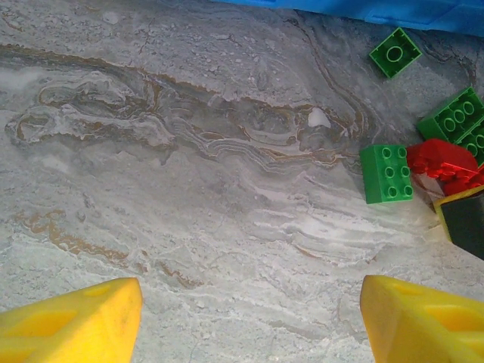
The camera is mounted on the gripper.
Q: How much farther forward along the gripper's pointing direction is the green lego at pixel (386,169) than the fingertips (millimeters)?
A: 152 mm
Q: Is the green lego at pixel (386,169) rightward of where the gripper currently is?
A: Yes
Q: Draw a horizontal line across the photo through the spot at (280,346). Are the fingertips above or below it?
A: Above
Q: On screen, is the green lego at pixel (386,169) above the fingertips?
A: Yes
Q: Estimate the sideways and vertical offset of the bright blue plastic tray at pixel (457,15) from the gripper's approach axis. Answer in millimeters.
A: 184 mm right; 93 mm up
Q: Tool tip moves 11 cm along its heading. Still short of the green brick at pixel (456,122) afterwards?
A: Yes
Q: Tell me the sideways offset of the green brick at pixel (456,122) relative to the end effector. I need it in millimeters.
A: 191 mm right
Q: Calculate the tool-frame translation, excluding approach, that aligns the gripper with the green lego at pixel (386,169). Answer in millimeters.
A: 110 mm right; 22 mm down
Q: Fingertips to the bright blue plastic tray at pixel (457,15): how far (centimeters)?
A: 31.0 cm
